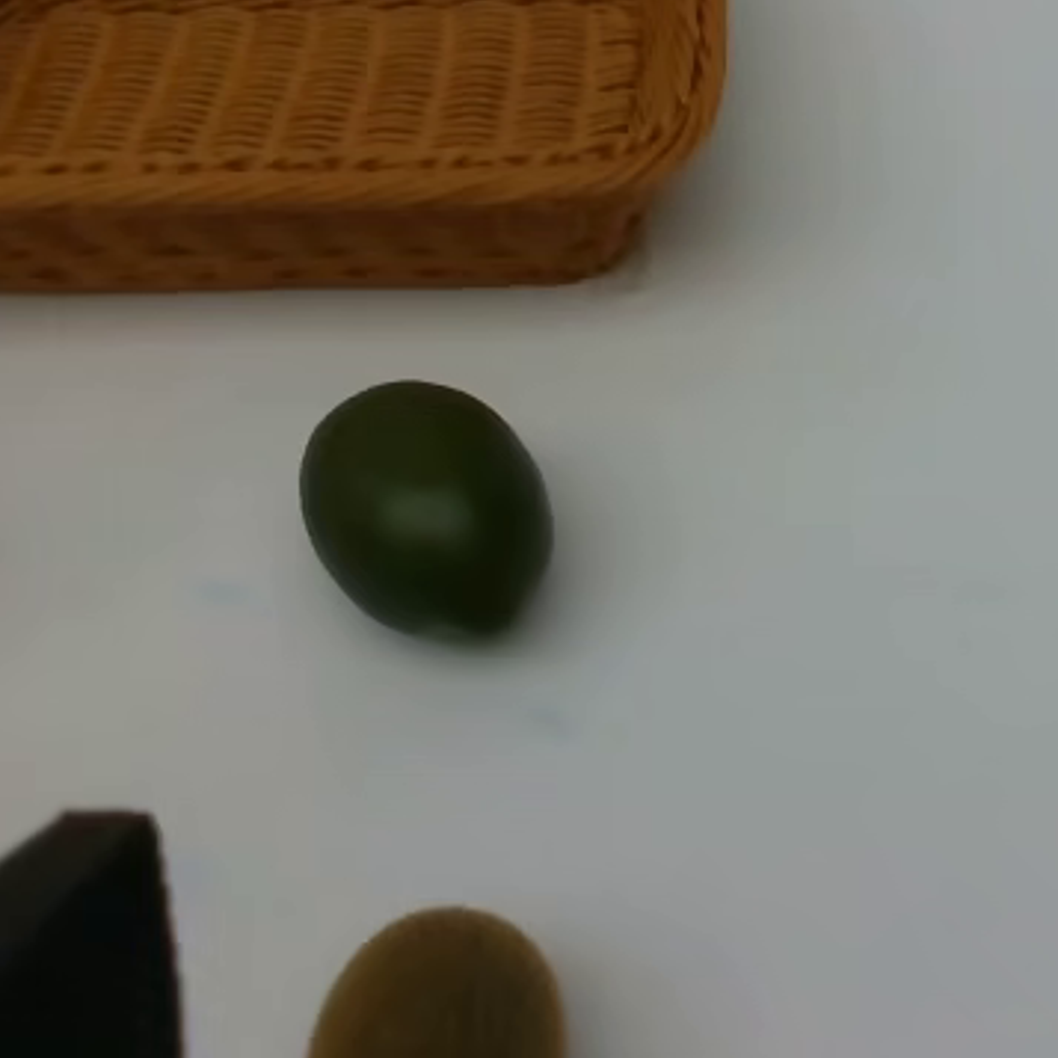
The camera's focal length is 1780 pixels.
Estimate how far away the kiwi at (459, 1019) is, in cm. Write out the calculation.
Actual size: about 4.9 cm
Edges: (318, 1019), (564, 1019)
Apparent size = 564 - 318 = 246 px
Distance from the camera = focal length * actual size / apparent size = 1780 * 4.9 / 246 = 35.5 cm
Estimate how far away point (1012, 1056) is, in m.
0.383
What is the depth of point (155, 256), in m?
0.542
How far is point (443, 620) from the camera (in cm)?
44.0
